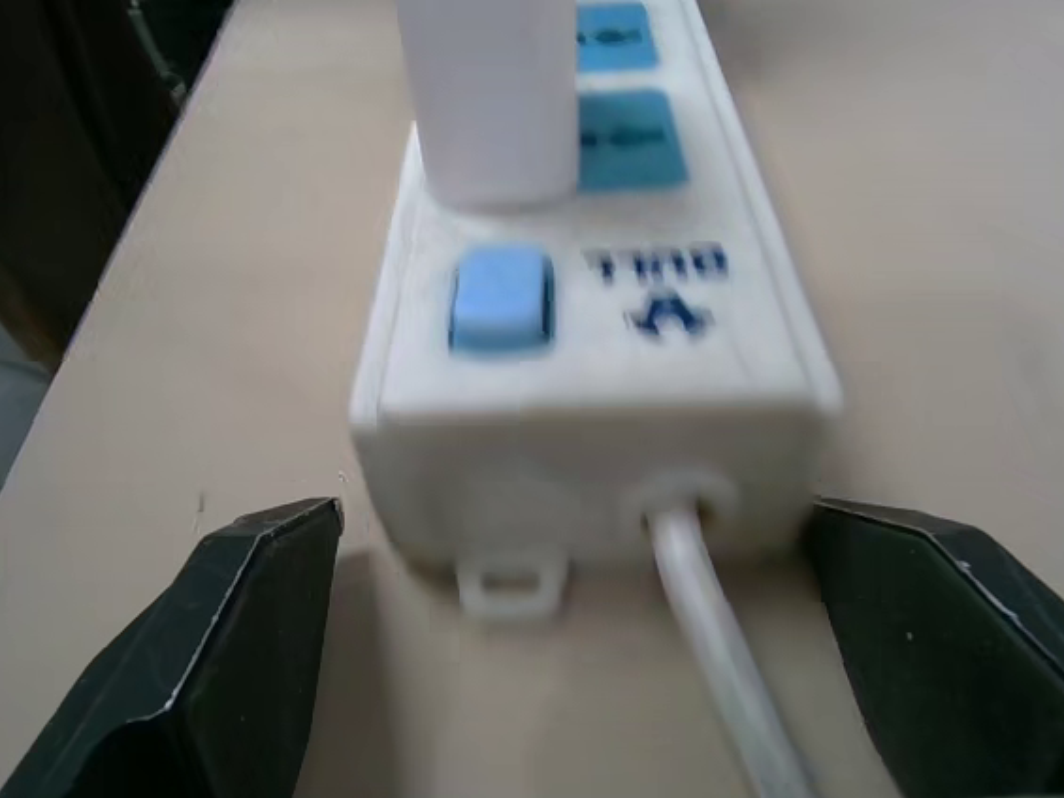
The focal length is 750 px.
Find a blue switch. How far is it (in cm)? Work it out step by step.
Position in the image: (505, 281)
Endpoints: (454, 299), (552, 299)
Apparent span = 552 - 454 = 98 px
Actual span: about 1.2 cm
Distance from the camera = focal length * actual span / apparent span = 750 * 1.2 / 98 = 9.2 cm
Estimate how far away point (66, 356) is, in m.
0.13
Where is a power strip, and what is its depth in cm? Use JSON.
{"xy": [588, 362], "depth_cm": 8.3}
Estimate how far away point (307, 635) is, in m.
0.08
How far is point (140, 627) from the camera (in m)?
0.07
